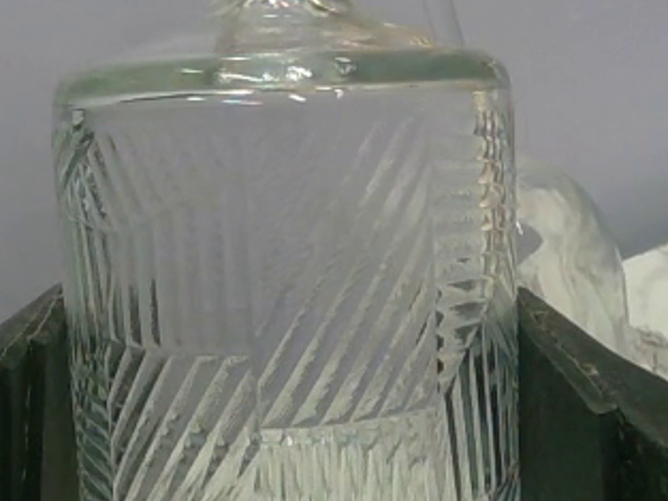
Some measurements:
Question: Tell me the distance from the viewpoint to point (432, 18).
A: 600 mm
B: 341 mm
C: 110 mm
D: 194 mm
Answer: A

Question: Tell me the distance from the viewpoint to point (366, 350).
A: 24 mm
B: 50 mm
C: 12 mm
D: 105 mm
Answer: D

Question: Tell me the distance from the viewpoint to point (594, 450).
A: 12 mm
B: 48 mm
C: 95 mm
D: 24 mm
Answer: C

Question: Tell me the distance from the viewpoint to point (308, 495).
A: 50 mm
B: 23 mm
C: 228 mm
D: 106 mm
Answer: D

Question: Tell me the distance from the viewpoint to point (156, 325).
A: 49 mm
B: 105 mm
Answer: B

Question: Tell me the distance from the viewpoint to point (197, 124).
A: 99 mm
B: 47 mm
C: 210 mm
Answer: A

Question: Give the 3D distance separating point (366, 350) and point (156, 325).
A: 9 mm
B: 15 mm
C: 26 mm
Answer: C

